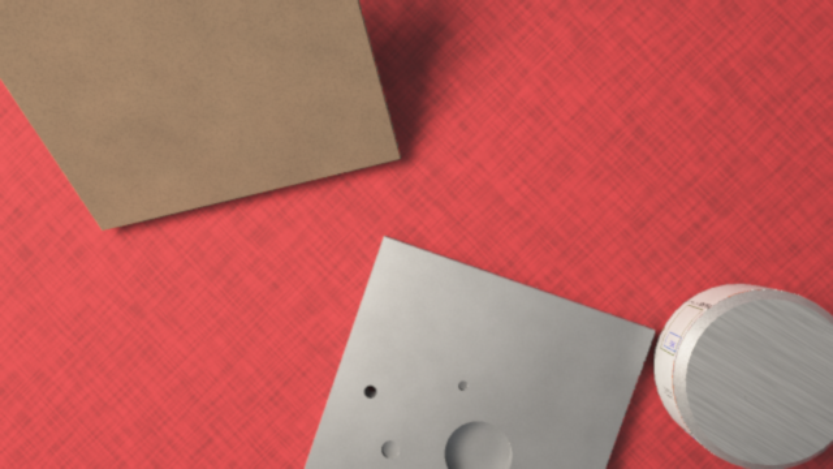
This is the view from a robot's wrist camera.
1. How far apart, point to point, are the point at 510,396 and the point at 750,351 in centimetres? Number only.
11
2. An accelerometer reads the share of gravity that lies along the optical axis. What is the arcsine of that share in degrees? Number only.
87
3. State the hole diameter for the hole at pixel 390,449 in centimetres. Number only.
1
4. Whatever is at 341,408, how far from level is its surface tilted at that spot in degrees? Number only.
0
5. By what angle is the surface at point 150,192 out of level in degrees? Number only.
36
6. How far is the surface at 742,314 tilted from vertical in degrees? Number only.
90
